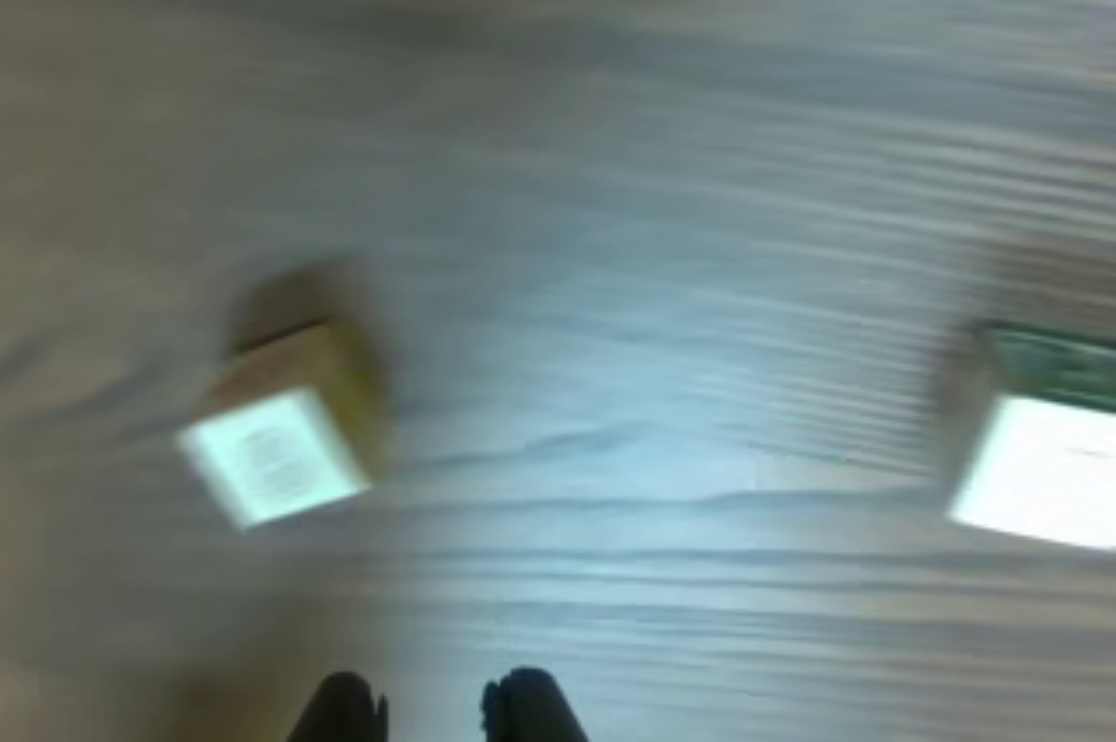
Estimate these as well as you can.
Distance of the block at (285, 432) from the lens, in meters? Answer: Maybe 0.242 meters.
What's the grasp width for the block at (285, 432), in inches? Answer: Probably around 1.8 inches.
